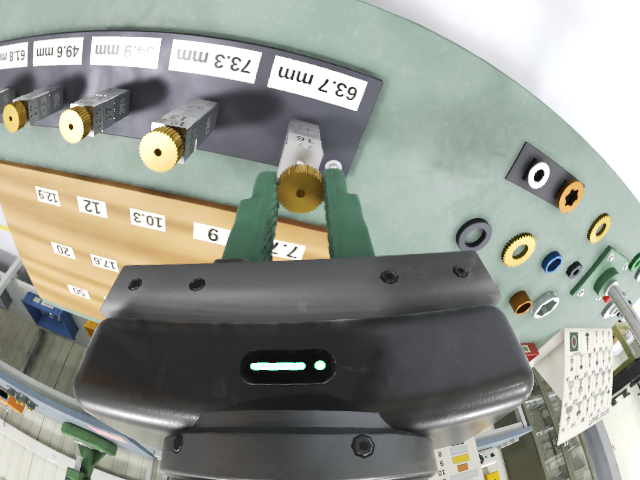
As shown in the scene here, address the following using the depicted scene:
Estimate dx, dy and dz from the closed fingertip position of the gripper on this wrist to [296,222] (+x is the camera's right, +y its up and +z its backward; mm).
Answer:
(-14, -13, -139)

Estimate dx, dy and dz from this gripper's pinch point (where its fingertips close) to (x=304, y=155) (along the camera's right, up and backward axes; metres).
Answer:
(0.001, 0.022, -0.017)

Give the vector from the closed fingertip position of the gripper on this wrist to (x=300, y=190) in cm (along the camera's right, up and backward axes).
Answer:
(0.0, -0.3, -0.1)

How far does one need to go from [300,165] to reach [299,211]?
0.026m

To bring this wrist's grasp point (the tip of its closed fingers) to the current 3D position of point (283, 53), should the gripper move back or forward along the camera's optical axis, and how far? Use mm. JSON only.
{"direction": "forward", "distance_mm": 27}

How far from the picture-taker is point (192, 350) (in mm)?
56

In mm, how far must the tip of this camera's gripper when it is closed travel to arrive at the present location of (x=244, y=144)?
104

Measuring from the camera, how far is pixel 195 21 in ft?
0.575

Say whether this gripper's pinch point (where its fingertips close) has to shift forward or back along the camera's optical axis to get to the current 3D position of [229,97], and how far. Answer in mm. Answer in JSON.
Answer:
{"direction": "forward", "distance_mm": 46}

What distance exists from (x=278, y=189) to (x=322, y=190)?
0.076ft

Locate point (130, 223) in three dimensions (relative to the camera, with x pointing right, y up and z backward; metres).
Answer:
(-0.214, 0.019, -0.282)

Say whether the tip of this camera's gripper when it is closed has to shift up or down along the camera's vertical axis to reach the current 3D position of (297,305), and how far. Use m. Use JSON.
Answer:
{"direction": "down", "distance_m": 0.046}

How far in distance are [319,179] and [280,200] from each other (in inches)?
0.96

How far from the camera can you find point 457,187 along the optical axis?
28.5cm

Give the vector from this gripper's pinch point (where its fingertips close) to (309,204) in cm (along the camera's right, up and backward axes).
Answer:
(0.5, -1.1, 0.3)

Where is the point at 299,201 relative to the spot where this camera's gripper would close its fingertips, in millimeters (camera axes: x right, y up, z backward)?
(0, -10, 4)

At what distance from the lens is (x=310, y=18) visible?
0.183 metres

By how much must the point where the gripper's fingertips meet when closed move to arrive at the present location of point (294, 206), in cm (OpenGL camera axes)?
(-0.3, -1.2, 0.2)

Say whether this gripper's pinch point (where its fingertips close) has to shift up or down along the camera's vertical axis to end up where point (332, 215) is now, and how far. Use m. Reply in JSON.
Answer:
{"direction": "down", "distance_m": 0.021}

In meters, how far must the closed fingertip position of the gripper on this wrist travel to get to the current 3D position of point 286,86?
0.100
